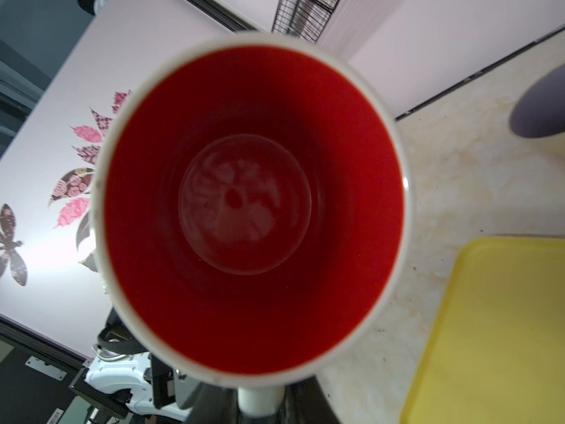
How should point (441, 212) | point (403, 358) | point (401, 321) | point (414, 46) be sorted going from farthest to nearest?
1. point (414, 46)
2. point (441, 212)
3. point (401, 321)
4. point (403, 358)

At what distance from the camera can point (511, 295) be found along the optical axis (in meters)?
0.296

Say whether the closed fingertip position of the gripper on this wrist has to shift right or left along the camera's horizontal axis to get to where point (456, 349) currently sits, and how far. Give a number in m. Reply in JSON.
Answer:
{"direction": "right", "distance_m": 0.219}

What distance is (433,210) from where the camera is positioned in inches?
18.07

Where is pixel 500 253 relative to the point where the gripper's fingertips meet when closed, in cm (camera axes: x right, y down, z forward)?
(27.9, 0.1, 23.0)

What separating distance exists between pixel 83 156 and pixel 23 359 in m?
0.596

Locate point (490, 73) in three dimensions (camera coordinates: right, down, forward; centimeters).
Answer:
(40.4, -25.5, 49.7)

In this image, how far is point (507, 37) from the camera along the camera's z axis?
0.479 m

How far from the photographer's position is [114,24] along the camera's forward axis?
2.121ft

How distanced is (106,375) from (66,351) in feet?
1.390

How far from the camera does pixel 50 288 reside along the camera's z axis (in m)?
0.605

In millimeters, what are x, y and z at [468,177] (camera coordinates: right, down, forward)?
(306, -54, 424)

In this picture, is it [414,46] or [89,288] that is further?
[89,288]

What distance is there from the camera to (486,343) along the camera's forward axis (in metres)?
0.295

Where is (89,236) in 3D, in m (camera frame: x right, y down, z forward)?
(-0.555, 0.066, 0.631)

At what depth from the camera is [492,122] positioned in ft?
1.435

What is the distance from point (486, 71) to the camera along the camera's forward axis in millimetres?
528

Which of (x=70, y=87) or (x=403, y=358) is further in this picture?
(x=70, y=87)

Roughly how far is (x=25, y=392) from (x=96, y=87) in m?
0.846

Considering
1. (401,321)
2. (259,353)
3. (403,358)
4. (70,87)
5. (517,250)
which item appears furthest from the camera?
(70,87)

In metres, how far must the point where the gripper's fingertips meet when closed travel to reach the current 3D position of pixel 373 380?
0.395

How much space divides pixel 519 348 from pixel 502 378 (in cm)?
3.3

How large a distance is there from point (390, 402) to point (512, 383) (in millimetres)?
155

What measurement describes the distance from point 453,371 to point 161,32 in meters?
0.977

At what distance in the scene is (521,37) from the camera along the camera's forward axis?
0.468 meters

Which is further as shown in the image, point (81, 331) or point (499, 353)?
point (81, 331)

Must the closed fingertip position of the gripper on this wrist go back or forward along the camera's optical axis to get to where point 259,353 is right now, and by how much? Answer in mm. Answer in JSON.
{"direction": "back", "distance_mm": 34}
